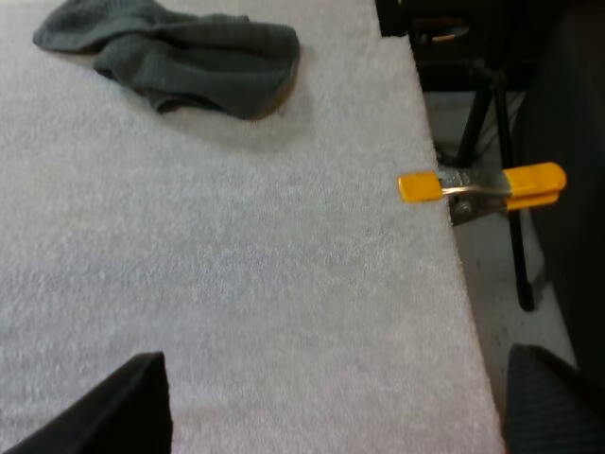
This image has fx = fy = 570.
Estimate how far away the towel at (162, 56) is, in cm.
50.7
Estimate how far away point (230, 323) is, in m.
0.399
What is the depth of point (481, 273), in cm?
103.5
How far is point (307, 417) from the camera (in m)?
0.370
